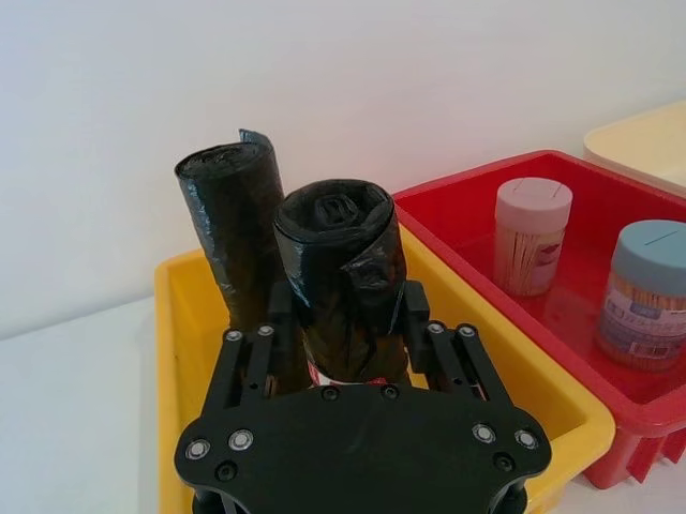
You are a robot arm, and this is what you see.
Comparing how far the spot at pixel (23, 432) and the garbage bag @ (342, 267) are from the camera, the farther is the spot at pixel (23, 432).
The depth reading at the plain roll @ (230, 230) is 21.4 cm.
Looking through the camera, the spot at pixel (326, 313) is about 16.5 cm away.
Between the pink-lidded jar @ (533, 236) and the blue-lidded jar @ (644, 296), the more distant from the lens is the pink-lidded jar.
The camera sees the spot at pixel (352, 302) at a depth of 16.2 cm.
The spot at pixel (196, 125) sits 35.1 cm from the camera.
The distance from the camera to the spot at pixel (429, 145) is 43.4 cm.
